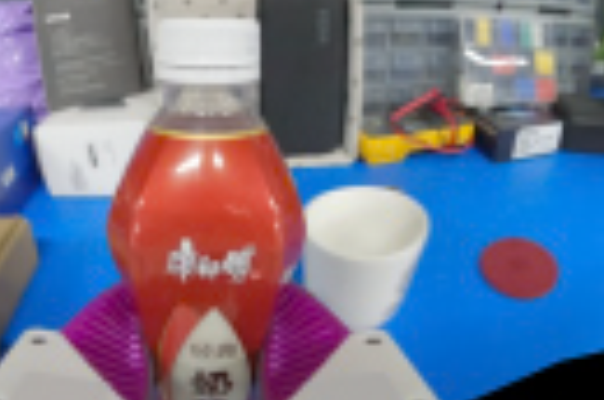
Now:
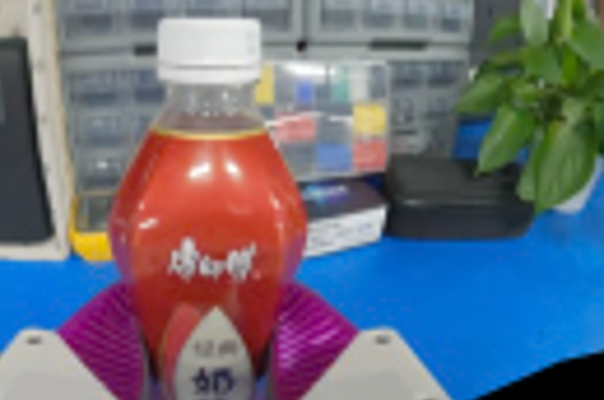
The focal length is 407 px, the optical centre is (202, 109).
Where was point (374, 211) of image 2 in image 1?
[554, 125]
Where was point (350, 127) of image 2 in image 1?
[533, 67]
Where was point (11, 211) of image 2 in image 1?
[310, 125]
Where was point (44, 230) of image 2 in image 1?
[336, 140]
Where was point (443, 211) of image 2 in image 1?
[594, 129]
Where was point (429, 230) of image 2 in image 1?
[585, 144]
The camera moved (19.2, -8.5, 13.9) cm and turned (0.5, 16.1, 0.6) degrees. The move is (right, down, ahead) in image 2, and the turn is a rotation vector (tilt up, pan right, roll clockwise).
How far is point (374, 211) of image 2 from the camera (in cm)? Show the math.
Same point in image 1: (554, 125)
Lens distortion: too large to triangulate
Depth by eye: about 39.4 cm
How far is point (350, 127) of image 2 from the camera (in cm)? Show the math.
Same point in image 1: (533, 67)
Lens distortion: too large to triangulate
Depth by eye: about 44.6 cm
